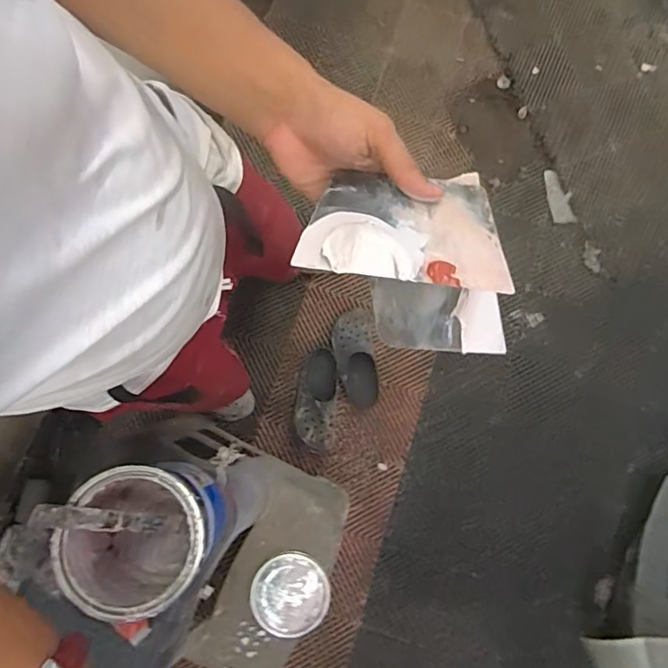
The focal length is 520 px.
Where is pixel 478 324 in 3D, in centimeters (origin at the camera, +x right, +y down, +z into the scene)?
(11.3, -0.8, 40.7)

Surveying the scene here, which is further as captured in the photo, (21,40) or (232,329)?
(232,329)

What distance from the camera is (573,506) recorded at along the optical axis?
1.422m

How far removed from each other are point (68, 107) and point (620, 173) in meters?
1.737

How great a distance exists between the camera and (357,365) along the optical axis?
142.3 centimetres

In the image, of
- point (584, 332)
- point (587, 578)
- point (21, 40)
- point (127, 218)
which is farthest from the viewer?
point (584, 332)

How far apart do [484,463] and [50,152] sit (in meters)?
1.403

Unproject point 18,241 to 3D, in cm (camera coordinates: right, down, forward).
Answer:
(-15.6, -4.6, 25.8)

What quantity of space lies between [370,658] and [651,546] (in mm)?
730

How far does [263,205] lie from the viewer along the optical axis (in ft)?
2.396

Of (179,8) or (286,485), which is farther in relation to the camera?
(286,485)

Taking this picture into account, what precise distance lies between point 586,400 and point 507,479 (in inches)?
12.73

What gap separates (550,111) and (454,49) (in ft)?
1.240

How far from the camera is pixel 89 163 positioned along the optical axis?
0.292 meters

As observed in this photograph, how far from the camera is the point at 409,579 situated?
4.498 feet

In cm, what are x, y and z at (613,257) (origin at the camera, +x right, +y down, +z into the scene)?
(82.9, -22.7, 154.6)

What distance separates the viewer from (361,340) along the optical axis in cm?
140.0

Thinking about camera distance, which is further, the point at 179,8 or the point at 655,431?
the point at 655,431

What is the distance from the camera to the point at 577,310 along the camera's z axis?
1.520 meters

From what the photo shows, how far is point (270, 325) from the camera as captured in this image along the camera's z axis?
1.482 meters

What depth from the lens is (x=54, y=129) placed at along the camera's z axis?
0.831 feet

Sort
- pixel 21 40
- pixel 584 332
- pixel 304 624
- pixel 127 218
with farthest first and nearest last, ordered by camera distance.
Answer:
pixel 584 332 → pixel 304 624 → pixel 127 218 → pixel 21 40

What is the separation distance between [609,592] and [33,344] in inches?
59.31
